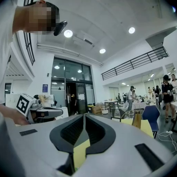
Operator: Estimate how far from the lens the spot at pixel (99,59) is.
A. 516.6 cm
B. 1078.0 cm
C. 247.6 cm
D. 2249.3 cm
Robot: A.
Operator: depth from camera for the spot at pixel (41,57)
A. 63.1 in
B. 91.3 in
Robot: B.
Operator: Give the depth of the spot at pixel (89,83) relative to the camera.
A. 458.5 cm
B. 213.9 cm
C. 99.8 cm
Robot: A.
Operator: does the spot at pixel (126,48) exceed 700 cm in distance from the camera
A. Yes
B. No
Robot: B.
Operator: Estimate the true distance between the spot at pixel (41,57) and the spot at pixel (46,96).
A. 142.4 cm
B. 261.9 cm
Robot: B.
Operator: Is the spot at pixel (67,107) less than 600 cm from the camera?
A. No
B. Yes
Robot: B.
